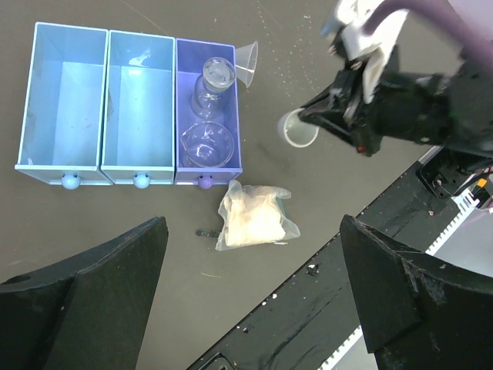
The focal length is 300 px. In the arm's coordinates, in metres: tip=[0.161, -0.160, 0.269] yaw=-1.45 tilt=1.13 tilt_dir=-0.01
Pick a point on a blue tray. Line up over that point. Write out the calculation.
Blue tray: pixel (65, 92)
Spot straight below the gripper: (202, 246)
Error right in the picture ~ -0.182 m
Error up in the picture ~ 0.190 m
Picture right, in the arm's axes = (cos(yaw), sin(yaw)) = (cos(-1.45), sin(-1.45)) = (0.121, -0.993)
Picture up, in the arm's axes = (-sin(yaw), cos(yaw)) = (0.993, 0.121)
Move = error right * picture right + error up * picture up = -0.182 * (0.121, -0.993) + 0.190 * (0.993, 0.121) = (0.167, 0.204) m
Target = tip + move = (0.161, -0.160) + (0.167, 0.204) = (0.328, 0.044) m
Length of the move = sqrt(0.167**2 + 0.204**2) = 0.264 m
Already lined up (within 0.02 m)? 0.264 >= 0.02, so no
